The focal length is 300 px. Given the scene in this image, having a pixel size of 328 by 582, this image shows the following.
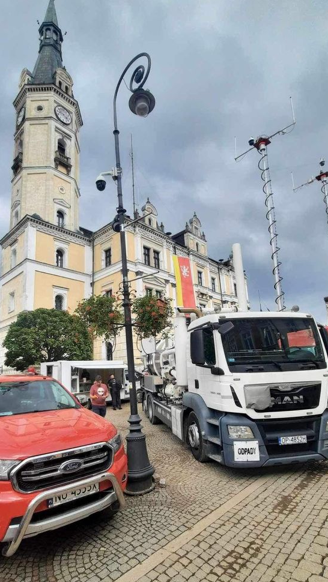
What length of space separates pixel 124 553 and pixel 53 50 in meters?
56.4

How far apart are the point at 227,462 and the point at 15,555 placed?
9.91 feet

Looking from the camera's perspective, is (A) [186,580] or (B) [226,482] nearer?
(A) [186,580]

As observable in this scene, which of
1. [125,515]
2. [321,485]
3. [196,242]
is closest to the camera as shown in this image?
[125,515]

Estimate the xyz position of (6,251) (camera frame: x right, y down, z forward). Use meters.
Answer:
(-16.82, -4.16, 31.64)

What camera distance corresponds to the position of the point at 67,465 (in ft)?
9.21

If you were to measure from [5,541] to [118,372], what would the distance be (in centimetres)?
1591

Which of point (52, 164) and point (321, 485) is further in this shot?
point (52, 164)

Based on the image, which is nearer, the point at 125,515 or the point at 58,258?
the point at 125,515

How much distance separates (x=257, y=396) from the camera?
15.2 ft

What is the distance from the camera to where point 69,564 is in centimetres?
270

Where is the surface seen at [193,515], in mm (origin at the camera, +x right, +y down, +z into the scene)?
(374, 2849, 3612)

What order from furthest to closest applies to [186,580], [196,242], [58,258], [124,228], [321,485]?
[196,242] → [58,258] → [124,228] → [321,485] → [186,580]

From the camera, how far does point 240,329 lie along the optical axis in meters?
5.23

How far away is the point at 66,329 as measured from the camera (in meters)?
21.8

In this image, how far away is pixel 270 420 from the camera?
15.2 feet

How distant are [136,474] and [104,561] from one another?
1517 mm

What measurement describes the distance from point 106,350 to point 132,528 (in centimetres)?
2671

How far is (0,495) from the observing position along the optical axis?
2.45 metres

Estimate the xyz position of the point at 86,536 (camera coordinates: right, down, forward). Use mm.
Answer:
(-889, 2807, 3182)

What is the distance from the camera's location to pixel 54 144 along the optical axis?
113ft

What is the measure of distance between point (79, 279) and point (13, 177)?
15.4 metres

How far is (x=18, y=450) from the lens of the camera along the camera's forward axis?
2675 mm
